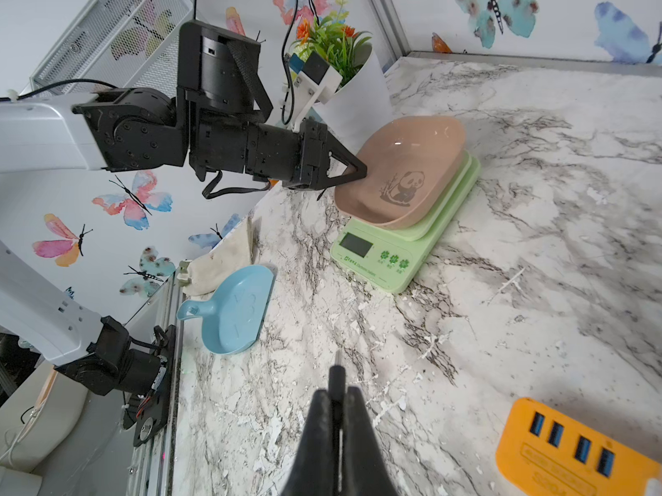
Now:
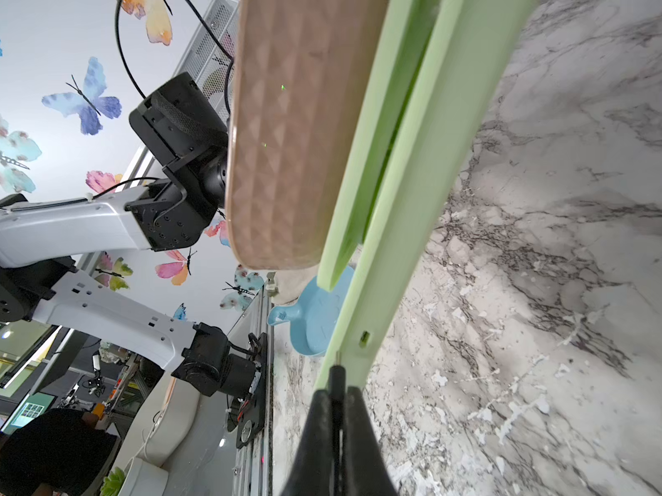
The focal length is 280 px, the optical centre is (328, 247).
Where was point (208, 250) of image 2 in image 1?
[106, 230]
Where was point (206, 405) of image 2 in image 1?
[95, 401]
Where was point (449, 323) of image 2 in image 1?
[347, 333]
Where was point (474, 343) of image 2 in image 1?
[363, 352]
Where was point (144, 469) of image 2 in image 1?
[8, 477]
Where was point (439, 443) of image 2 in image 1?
hidden
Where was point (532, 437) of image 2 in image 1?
[392, 428]
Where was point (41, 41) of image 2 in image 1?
out of view
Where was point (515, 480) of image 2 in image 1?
hidden
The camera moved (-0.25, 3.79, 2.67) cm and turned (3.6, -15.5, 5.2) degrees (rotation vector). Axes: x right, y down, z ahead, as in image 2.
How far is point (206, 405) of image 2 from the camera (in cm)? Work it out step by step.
Same point in image 1: (95, 401)
Lens distortion: small, but non-square pixels can throw off triangulation
Estimated depth ≈ 68.9 cm
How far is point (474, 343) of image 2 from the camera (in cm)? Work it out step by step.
Same point in image 1: (363, 352)
Lens distortion: small, but non-square pixels can throw off triangulation
Estimated depth ≈ 24.6 cm
